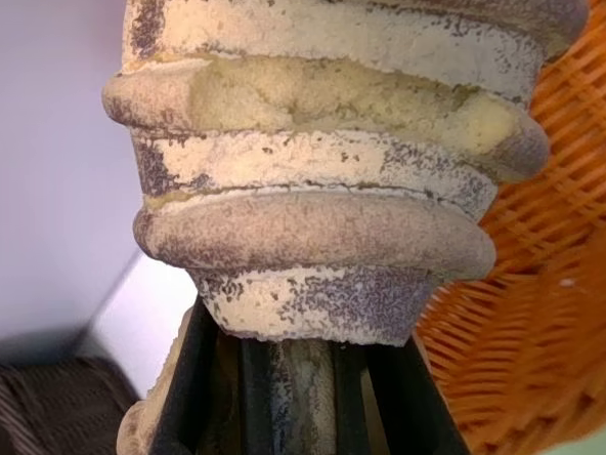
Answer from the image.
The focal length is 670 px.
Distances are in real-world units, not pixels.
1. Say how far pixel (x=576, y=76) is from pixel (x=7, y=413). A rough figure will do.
I'd say 34 cm.
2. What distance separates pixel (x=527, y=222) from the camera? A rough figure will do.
About 26 cm from the camera.
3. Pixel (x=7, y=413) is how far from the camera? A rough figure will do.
I'd say 37 cm.
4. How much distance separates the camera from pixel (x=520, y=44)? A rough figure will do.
8 cm, roughly.
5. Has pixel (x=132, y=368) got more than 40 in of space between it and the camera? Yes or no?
no
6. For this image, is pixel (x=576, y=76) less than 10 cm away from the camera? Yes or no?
no
